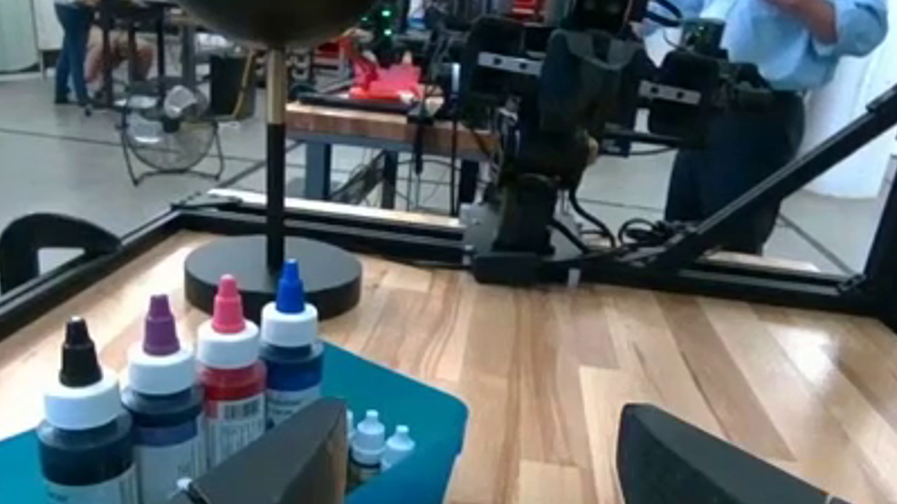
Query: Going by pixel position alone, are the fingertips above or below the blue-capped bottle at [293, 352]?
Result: Below.
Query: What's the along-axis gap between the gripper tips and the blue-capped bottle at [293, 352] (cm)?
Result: 23.1 cm.
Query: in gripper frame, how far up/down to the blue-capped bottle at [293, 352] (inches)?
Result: 3.3 in down.
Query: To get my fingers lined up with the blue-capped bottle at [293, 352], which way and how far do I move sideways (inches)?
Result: 3.1 in left.
